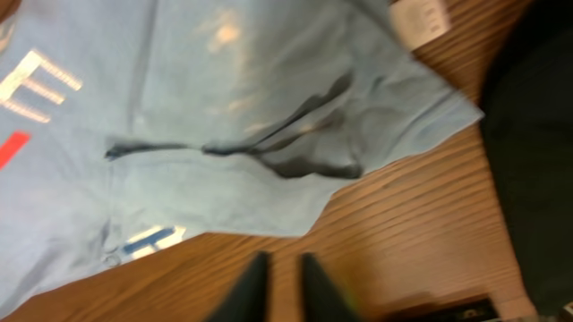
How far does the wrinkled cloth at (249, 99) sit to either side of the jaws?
19 mm left.
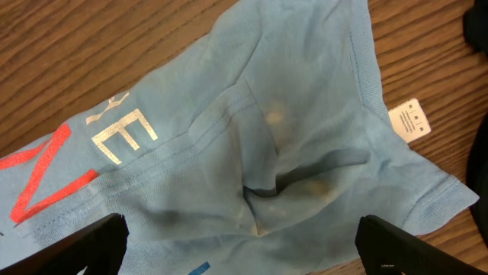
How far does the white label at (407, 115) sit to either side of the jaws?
114 mm right.
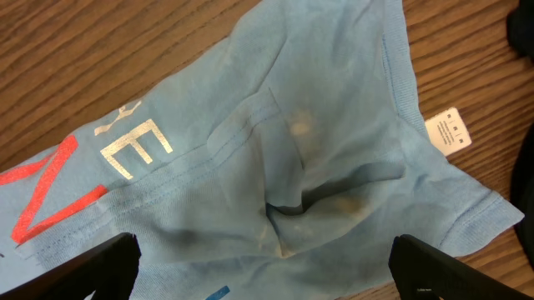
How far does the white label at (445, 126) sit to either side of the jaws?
114 mm right.
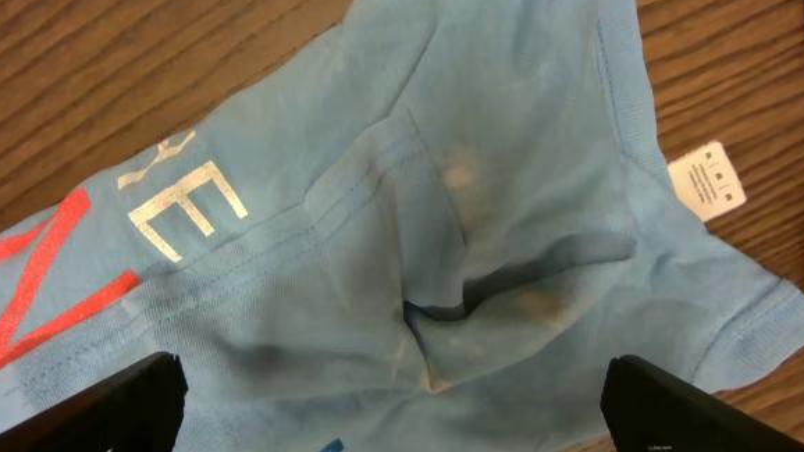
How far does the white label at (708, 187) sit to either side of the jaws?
119 mm right.
